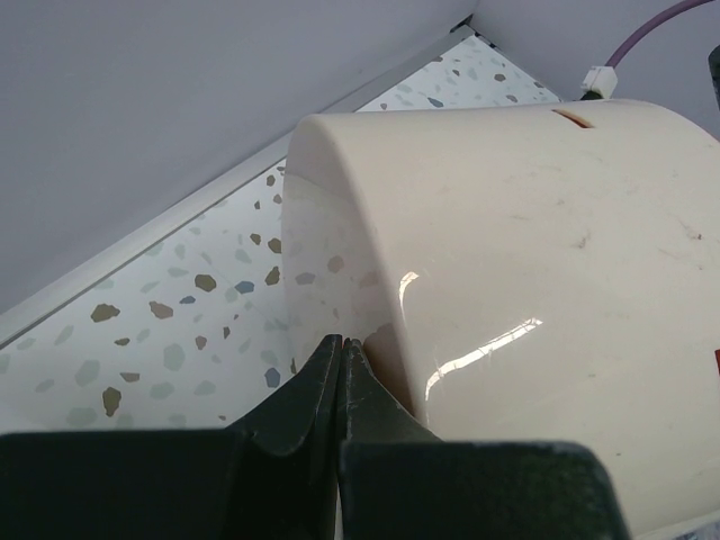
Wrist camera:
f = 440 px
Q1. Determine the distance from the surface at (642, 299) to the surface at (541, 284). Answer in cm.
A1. ~3.2 centimetres

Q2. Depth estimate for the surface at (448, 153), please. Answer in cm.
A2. Roughly 14.8 centimetres.

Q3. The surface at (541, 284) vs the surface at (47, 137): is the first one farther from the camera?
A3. no

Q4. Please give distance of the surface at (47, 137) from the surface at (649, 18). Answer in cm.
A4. Estimated: 64.9 centimetres.

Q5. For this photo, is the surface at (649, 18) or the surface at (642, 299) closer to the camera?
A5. The nearer one is the surface at (642, 299).

